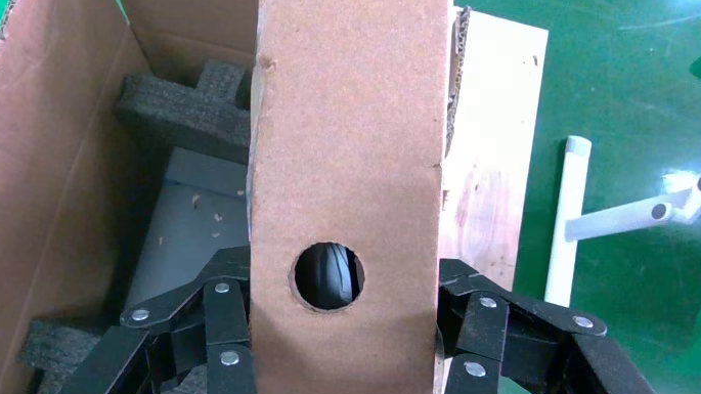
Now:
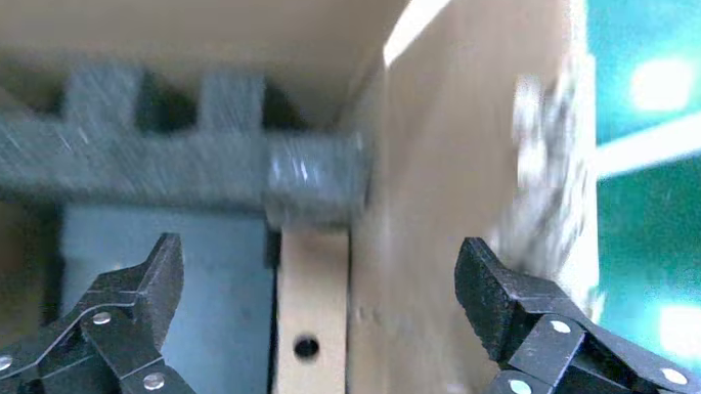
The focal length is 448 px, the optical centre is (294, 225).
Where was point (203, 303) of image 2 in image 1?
[245, 227]
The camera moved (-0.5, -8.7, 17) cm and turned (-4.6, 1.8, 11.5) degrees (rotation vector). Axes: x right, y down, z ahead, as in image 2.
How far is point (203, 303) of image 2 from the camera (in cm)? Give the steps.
Match in image 1: (245, 227)
Lens distortion: small
Without the rotation = (245, 227) rotated by (4.6, -1.8, -11.5) degrees = (228, 202)
Disparity in y = 202 - 303 = -101 px
Pixels from centre = 202 - 225 = -23 px
Depth = (focal length * move down - pixels from centre * move ahead) / disparity = (448 * (-8.7) - (-23) * 17) / (-101) = (-3897.6 - (-391)) / (-101) = -3506.6 / (-101) = 34.7 cm
